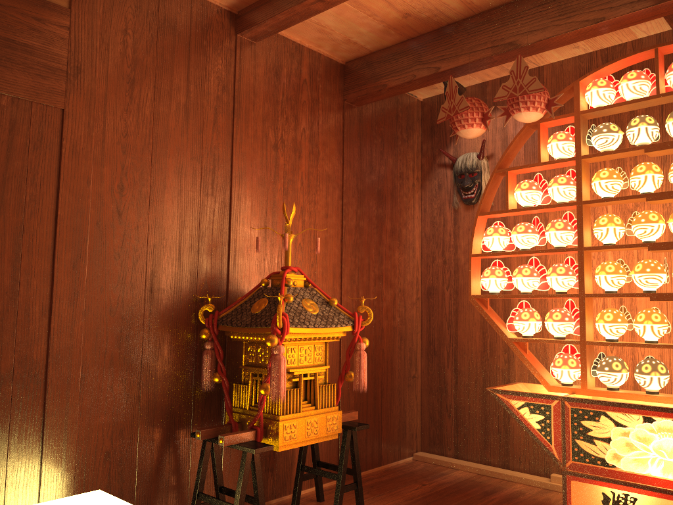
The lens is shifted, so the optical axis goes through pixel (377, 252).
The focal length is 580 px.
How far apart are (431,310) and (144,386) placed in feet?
6.78

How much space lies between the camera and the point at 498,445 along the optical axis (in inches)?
143

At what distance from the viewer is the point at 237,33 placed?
300cm

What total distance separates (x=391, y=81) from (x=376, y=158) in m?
0.59

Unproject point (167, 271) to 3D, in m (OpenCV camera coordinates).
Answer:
(-0.95, 0.09, 2.64)

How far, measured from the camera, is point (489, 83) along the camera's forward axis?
388 centimetres

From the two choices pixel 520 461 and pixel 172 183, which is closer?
pixel 172 183

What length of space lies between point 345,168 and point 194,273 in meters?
1.23

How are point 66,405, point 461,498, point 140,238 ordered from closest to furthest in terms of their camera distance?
point 66,405
point 140,238
point 461,498

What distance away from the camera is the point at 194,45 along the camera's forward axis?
2813mm

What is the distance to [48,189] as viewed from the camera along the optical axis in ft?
7.46

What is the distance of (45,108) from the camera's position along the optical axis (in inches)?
89.8

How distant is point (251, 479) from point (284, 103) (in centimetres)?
200

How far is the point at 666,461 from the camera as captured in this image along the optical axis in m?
2.33

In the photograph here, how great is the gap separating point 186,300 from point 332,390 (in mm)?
798

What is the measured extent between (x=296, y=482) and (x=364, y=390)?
0.65 meters

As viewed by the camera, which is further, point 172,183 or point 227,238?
point 227,238

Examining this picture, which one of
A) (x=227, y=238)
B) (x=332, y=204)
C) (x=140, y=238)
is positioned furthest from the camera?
(x=332, y=204)

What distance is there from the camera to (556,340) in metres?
2.80

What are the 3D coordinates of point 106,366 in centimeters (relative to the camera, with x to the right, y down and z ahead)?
(-112, 47, 240)

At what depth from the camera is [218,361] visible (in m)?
2.66

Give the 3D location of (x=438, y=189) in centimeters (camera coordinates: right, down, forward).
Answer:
(43, -45, 409)

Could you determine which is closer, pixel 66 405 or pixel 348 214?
pixel 66 405
